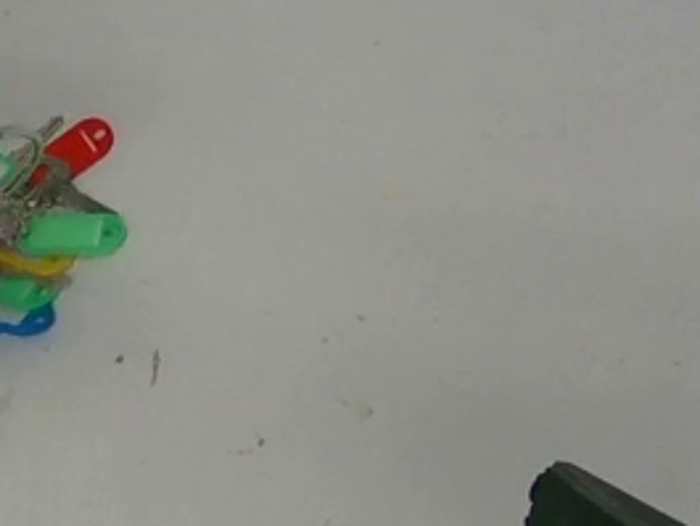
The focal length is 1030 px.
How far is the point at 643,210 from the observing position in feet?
1.329

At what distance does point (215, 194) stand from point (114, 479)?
0.130 metres

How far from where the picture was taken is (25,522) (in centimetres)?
38.9

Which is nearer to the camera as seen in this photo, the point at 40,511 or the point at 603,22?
the point at 40,511

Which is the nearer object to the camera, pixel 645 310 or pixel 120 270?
pixel 645 310

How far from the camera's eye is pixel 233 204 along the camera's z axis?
0.440 meters

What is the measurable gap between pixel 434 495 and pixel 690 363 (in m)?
0.101

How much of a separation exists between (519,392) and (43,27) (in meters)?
0.298

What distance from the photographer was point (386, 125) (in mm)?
443

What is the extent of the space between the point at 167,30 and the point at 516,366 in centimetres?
23.4

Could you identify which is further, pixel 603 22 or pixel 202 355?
pixel 603 22

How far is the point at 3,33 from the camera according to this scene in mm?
512

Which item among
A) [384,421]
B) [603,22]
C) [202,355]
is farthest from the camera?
[603,22]

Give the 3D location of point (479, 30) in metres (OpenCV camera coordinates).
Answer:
(0.054, -0.098, 0.458)

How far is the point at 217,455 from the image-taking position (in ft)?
1.276

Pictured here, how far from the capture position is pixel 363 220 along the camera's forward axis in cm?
42.5

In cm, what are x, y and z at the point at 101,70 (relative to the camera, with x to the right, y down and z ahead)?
(-11.8, -9.1, 48.8)

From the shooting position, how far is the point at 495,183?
1.385ft

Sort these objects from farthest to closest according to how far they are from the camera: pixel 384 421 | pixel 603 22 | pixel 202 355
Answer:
pixel 603 22
pixel 202 355
pixel 384 421

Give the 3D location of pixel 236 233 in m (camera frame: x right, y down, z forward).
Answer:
(-0.048, -0.012, 0.433)

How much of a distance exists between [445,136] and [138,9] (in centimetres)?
17.0

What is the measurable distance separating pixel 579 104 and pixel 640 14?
0.048 m

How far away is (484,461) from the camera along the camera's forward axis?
0.370 metres
